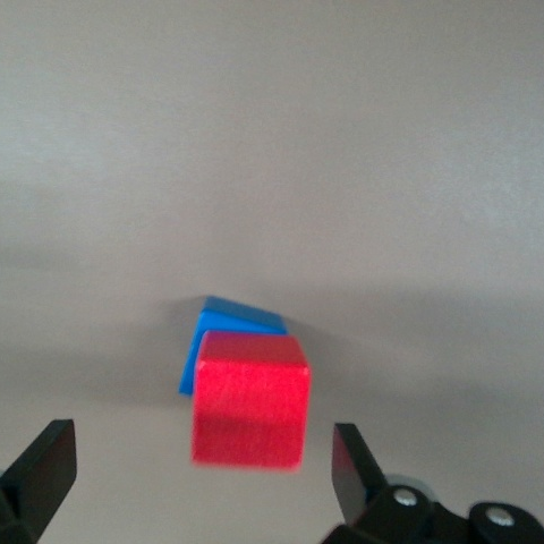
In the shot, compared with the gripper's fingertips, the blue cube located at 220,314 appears higher.
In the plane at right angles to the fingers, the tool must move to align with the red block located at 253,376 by 17 mm to the right and 18 mm up.
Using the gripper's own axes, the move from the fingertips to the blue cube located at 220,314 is 2 mm to the right, 29 mm up and 78 mm forward.
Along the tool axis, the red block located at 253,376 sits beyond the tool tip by 11 mm.
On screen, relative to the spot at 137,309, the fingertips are lower.
